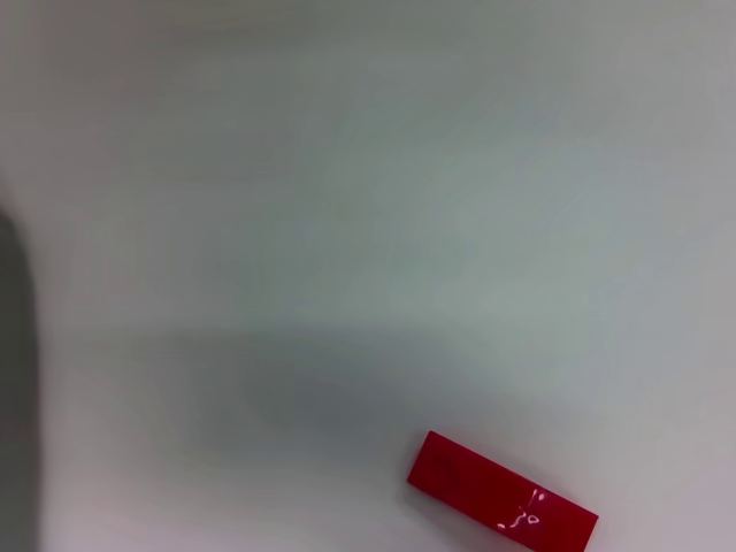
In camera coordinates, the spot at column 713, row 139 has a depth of 21.1 centimeters.
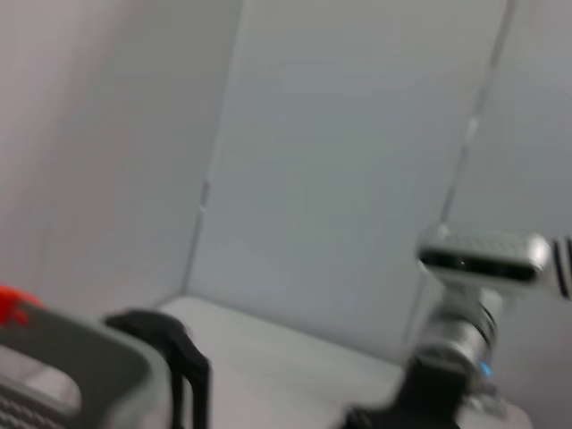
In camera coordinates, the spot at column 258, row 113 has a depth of 87.4 centimeters.
